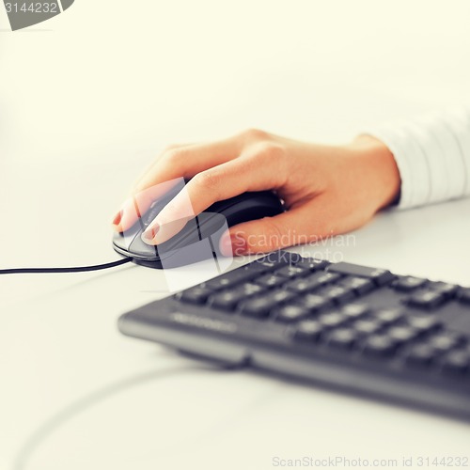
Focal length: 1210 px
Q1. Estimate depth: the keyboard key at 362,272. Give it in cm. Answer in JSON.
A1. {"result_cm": 62.7}

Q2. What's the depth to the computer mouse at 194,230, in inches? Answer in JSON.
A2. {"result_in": 28.3}

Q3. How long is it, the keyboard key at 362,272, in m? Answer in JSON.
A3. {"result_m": 0.035}

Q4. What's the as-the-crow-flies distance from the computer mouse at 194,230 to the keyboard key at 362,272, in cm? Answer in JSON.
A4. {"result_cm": 13.1}

